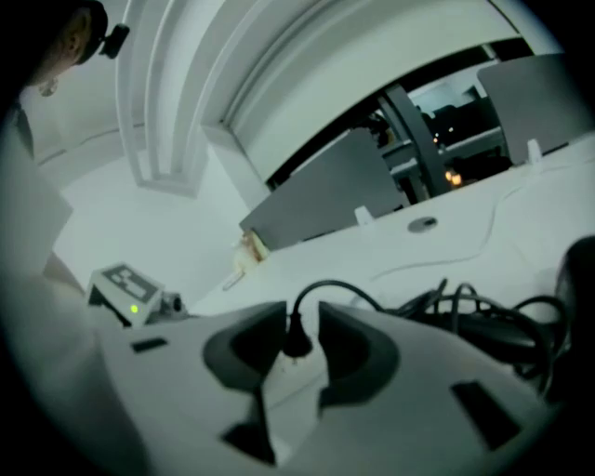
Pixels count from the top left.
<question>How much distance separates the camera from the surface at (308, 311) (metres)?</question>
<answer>0.229 metres</answer>
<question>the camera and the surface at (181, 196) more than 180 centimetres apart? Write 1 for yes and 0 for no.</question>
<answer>0</answer>
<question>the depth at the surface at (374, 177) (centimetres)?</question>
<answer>33.3 centimetres</answer>
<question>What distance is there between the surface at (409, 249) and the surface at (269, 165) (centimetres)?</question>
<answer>89.1 centimetres</answer>
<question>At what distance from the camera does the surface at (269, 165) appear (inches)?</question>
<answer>33.4 inches</answer>
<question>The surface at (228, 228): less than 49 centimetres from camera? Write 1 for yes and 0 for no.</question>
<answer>0</answer>
